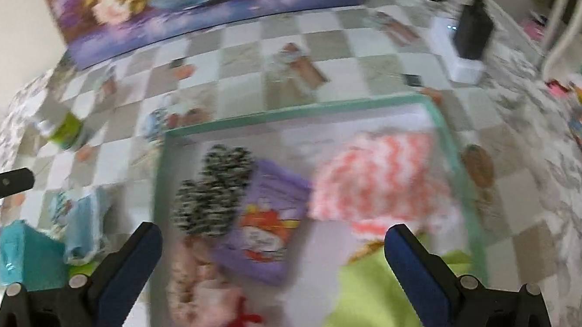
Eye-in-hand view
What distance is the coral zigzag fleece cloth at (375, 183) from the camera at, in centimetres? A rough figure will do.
17 cm

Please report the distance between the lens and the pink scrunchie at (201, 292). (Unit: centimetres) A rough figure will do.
18 cm

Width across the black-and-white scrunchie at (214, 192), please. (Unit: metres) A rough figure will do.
0.05 m

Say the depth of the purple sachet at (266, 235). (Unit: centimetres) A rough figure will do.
21 cm

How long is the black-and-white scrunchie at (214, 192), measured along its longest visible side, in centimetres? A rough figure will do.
9 cm

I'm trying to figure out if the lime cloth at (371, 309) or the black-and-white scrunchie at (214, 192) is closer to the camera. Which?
the lime cloth

